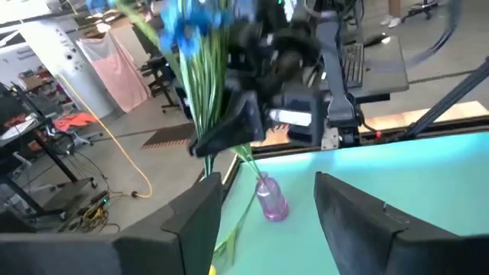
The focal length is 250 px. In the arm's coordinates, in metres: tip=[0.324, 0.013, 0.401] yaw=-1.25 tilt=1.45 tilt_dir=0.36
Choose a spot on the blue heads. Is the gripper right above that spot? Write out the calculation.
Blue heads: pixel (187, 31)
Going straight down, the gripper lands: below the image
Offset right in the image ≈ -0.034 m
Offset up in the image ≈ 0.108 m
Image right, in the arm's axes = (cos(yaw), sin(yaw)) = (cos(-1.25), sin(-1.25)) = (0.315, -0.949)
Image up, in the arm's axes = (-sin(yaw), cos(yaw)) = (0.949, 0.315)
Move = offset right × image right + offset up × image up = -0.034 × (0.315, -0.949) + 0.108 × (0.949, 0.315) = (0.092, 0.066) m
New position = tip + move = (0.324, 0.013) + (0.092, 0.066) = (0.416, 0.079) m
Distance to move = √(0.092² + 0.066²) = 0.113 m
Lined up (within 0.02 m)? 0.113 ≥ 0.02, so no
